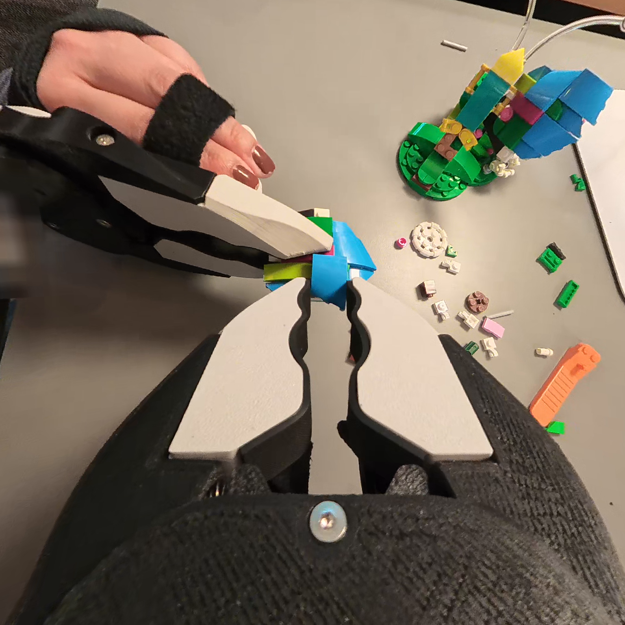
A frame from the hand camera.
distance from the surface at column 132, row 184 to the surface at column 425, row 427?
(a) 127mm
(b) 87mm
a
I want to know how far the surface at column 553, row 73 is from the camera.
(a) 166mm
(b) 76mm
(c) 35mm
a
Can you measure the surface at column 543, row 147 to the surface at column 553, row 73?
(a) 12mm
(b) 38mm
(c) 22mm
b
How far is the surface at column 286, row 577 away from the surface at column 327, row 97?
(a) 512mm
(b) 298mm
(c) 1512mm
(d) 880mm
b
